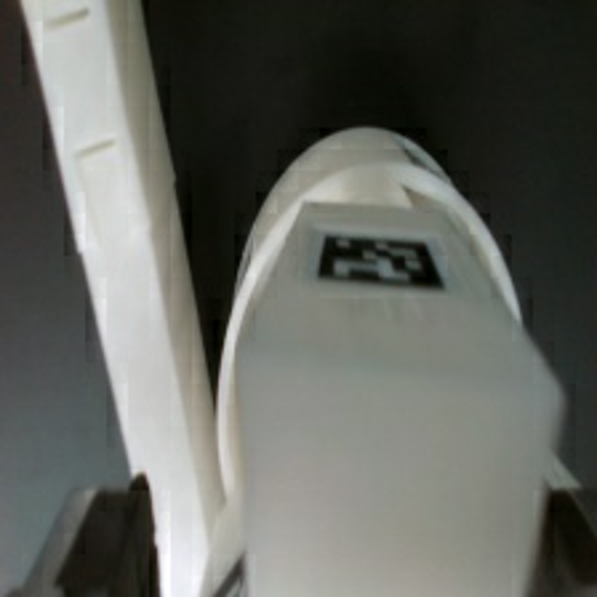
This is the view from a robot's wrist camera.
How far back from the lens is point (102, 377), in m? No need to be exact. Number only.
0.17

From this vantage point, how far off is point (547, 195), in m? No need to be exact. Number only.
0.16

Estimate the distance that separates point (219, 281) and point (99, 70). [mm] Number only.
60

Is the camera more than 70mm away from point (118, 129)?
yes

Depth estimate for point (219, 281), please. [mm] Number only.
160

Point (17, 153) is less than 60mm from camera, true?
no

